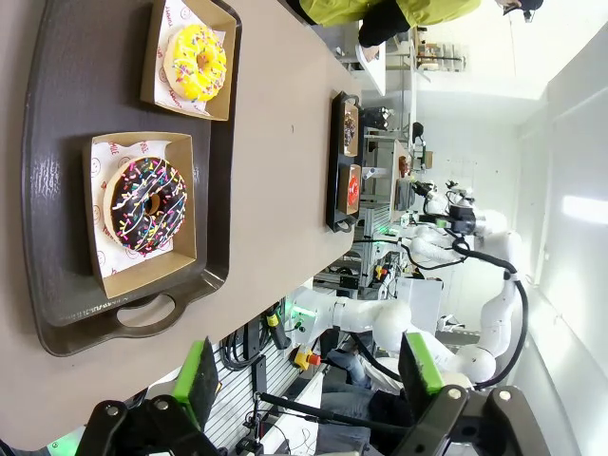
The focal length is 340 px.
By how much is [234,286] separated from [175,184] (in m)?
0.249

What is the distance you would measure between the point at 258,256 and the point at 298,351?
739 mm

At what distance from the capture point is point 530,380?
297.1 cm

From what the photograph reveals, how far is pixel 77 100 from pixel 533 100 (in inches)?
188.81

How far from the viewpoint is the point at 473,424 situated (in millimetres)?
82

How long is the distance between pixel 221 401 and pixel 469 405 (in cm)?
83.0

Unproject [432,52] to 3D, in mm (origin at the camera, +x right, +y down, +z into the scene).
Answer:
(1669, -2320, 3799)

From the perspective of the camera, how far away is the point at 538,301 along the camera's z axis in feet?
10.699

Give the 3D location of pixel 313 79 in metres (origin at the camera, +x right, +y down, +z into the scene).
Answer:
(0.025, -0.353, 0.738)

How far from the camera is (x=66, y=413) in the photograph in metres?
0.254

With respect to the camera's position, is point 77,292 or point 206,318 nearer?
point 77,292

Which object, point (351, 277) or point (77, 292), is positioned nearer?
point (77, 292)

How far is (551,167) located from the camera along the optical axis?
3.260 m

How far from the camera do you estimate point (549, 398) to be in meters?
2.461

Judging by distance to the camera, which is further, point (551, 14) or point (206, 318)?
point (551, 14)

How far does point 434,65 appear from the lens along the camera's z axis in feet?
12.627

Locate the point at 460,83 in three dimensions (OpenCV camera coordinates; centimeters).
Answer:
(202.6, -193.0, 383.3)

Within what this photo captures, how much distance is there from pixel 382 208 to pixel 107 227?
2.616 m

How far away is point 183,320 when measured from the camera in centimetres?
42.8

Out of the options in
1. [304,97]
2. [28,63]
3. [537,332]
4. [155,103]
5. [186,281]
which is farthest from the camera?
[537,332]

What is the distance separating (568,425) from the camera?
6.487 feet

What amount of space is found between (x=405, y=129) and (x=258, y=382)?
11.027ft

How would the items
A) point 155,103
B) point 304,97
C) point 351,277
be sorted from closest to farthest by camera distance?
point 155,103, point 304,97, point 351,277
